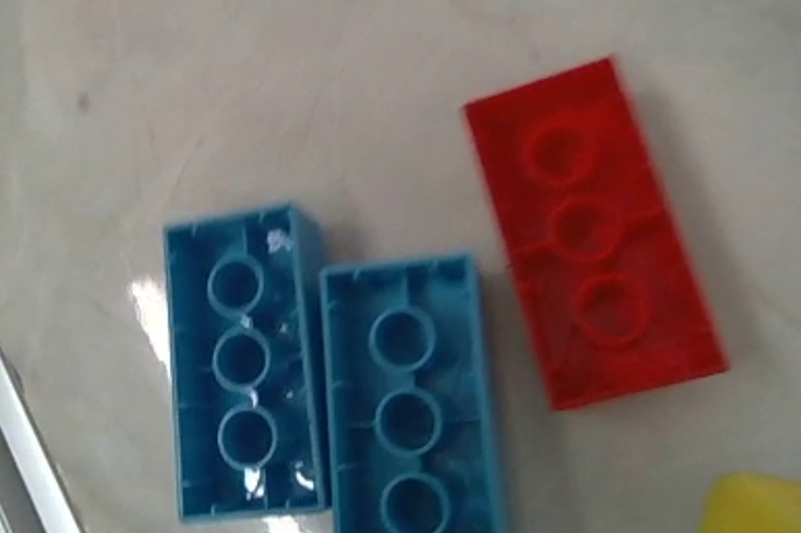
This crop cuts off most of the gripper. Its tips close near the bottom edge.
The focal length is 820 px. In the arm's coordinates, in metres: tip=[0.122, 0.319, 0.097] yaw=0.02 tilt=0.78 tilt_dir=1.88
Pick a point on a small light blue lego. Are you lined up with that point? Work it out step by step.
Small light blue lego: at (413, 451)
Going straight down, the gripper lands at: (417, 492)
Error right in the picture ≈ 0.000 m
Error up in the picture ≈ 0.008 m
Picture right, in the arm's axes = (cos(yaw), sin(yaw)) = (cos(0.02), sin(0.02)) = (1.000, 0.020)
Picture up, in the arm's axes = (-sin(yaw), cos(yaw)) = (-0.020, 1.000)
Move = error right * picture right + error up * picture up = 0.000 * (1.000, 0.020) + 0.008 * (-0.020, 1.000) = (0.000, 0.008) m
Goal = tip + move = (0.122, 0.319) + (0.000, 0.008) = (0.122, 0.327) m
Length of the move = sqrt(0.000^2 + 0.008^2) = 0.008 m
Lined up (within 0.02 m)? 0.008 < 0.02, so yes
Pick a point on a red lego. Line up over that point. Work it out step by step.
Red lego: at (617, 316)
Going straight down, the gripper lands at: (417, 492)
Error right in the picture ≈ 0.040 m
Error up in the picture ≈ 0.031 m
Picture right, in the arm's axes = (cos(yaw), sin(yaw)) = (cos(0.02), sin(0.02)) = (1.000, 0.020)
Picture up, in the arm's axes = (-sin(yaw), cos(yaw)) = (-0.020, 1.000)
Move = error right * picture right + error up * picture up = 0.040 * (1.000, 0.020) + 0.031 * (-0.020, 1.000) = (0.039, 0.032) m
Goal = tip + move = (0.122, 0.319) + (0.039, 0.032) = (0.161, 0.351) m
Length of the move = sqrt(0.039^2 + 0.032^2) = 0.050 m
Lined up before the move (within 0.02 m)? 0.050 >= 0.02, so no
